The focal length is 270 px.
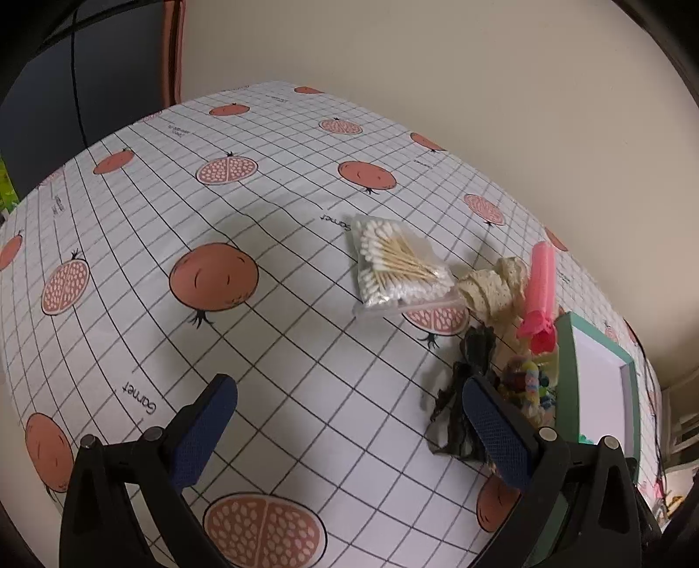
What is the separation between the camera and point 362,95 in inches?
18.45

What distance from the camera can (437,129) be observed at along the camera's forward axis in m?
0.431

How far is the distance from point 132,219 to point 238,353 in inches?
7.16

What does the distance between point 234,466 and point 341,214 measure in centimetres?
22.6

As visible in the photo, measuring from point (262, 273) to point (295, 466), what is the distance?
0.136 m

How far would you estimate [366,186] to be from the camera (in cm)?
28.4

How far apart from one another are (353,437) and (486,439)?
8.9 cm

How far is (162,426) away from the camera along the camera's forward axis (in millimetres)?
122

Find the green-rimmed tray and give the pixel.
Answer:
(568, 375)

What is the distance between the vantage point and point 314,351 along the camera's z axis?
17.3cm

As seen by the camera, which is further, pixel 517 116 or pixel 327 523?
pixel 517 116

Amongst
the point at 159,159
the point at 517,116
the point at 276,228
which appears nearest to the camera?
the point at 276,228

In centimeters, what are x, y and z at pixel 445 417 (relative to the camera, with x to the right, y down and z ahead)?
(6.9, 8.3, 16.8)

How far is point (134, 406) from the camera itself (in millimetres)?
121

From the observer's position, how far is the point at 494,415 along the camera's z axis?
0.257 ft

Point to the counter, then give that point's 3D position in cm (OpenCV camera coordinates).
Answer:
(131, 209), at (-22.1, -9.3, 19.5)

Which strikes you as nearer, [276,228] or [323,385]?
[323,385]

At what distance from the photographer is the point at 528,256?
304mm

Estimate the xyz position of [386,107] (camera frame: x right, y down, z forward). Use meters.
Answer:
(0.082, -0.412, 0.459)
